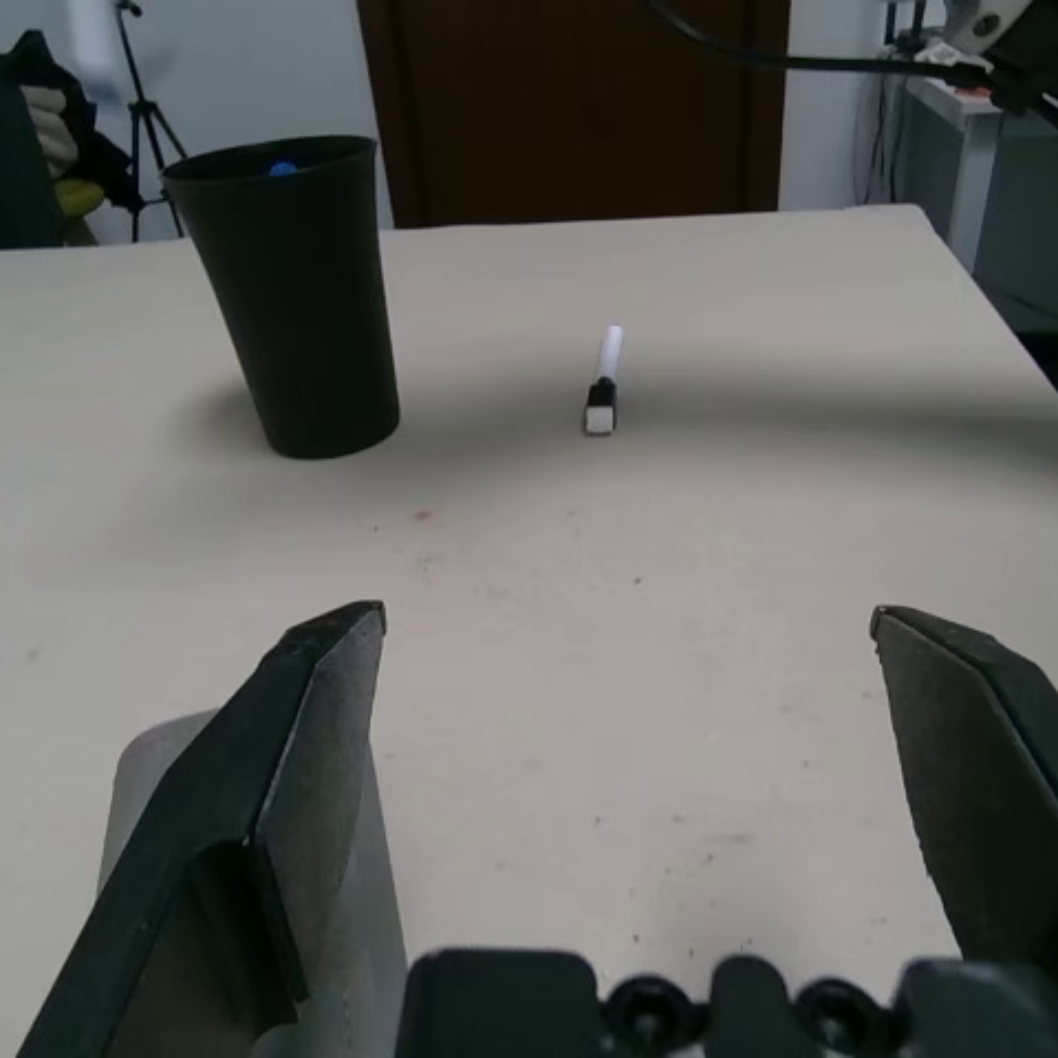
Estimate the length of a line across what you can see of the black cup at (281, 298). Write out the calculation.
True size ≈ 12.9 cm
Edges: (268, 143), (295, 457)
Size in the image = √((295 - 268)² + (457 - 143)²) = 315 px
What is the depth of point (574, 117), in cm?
177.4
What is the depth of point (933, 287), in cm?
45.9
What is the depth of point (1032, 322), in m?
1.813
